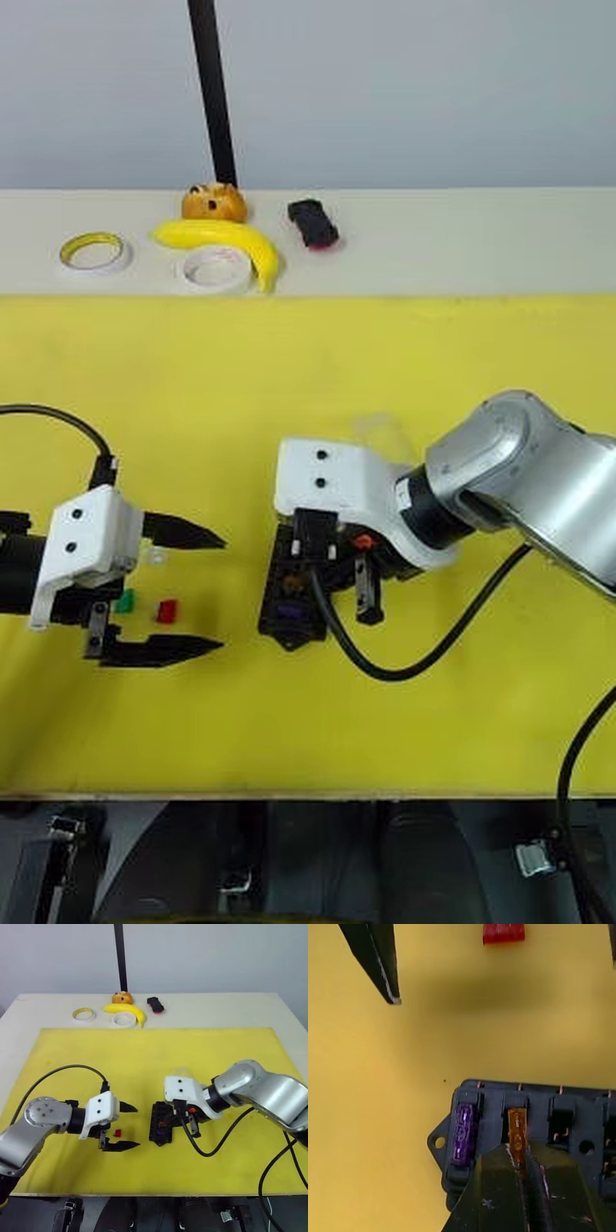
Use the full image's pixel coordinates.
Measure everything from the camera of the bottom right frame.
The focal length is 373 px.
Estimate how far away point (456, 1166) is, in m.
0.120
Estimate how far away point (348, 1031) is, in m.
0.159
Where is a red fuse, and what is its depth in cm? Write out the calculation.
Pixel: (503, 926)
Endpoints: (484, 925), (524, 925)
Apparent span = 524 - 484 = 40 px
Physical span: about 1.7 cm
Distance from the camera = focal length * physical span / apparent span = 373 * 1.7 / 40 = 15.9 cm
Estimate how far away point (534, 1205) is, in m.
0.073
